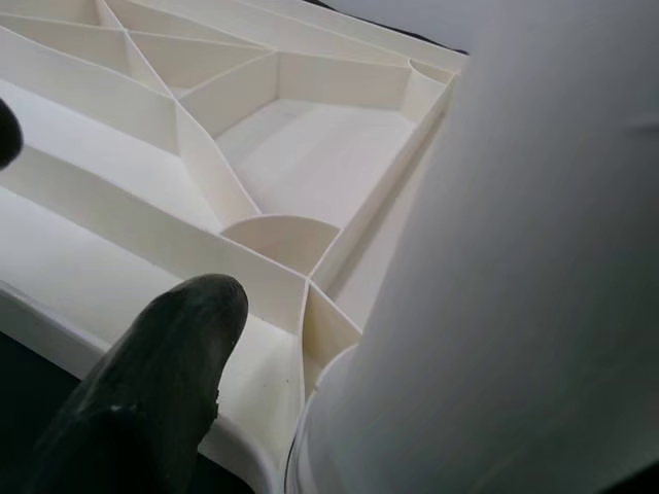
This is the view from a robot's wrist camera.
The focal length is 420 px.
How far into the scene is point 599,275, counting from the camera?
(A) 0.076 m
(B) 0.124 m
(A) 0.076 m
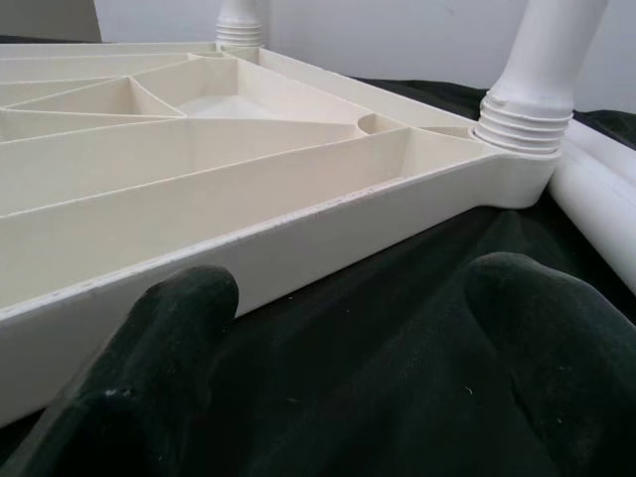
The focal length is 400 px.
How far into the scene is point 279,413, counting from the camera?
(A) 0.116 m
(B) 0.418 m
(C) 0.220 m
(A) 0.116 m
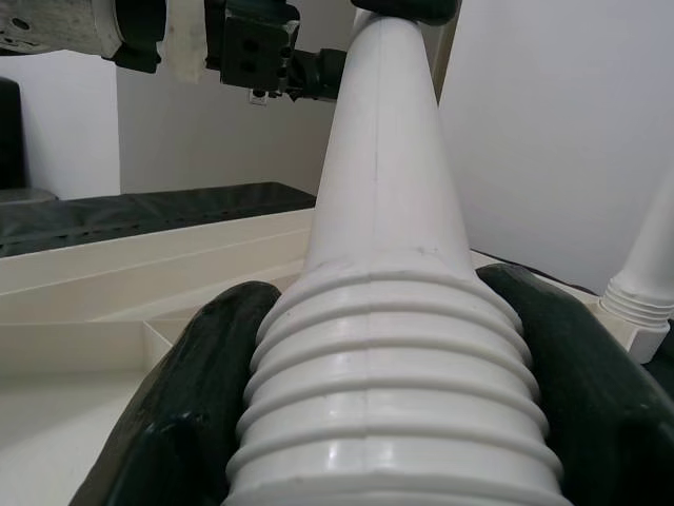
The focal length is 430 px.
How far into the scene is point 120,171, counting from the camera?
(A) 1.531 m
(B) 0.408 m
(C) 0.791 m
(C) 0.791 m
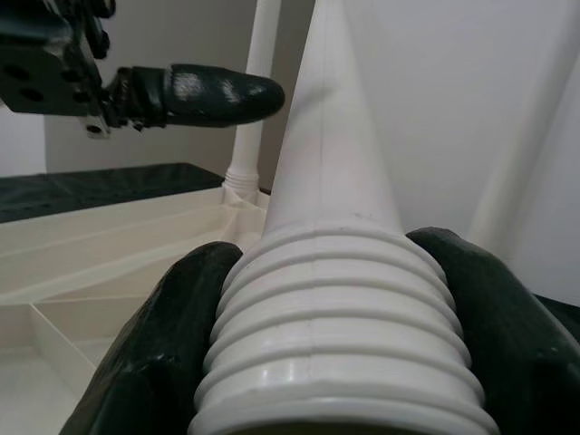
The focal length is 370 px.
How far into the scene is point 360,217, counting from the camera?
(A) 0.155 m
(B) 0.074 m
(B) 0.074 m
